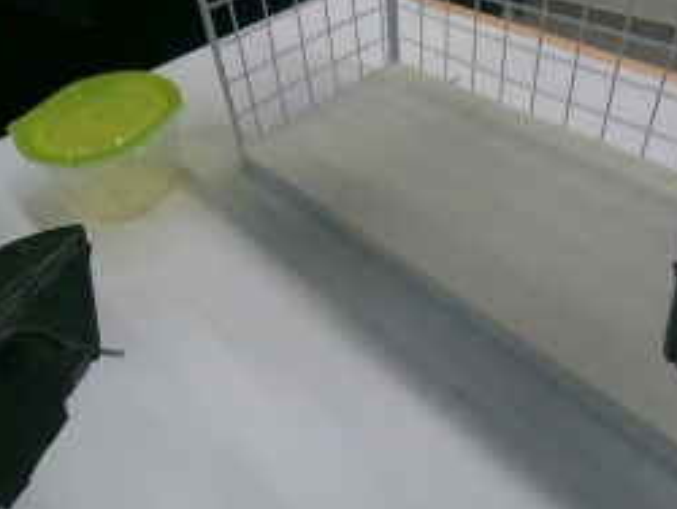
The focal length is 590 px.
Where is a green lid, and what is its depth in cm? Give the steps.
Location: (101, 117)
Edge pixels: (17, 145), (176, 92)
Size in pixels = sqrt((176 - 17)^2 + (145 - 92)^2) = 168 px
True size: about 10.2 cm
Distance = focal length * true size / size in pixels = 590 * 10.2 / 168 = 35.8 cm
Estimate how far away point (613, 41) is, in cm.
169.8
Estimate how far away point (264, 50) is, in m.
0.545
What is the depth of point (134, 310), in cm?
32.9
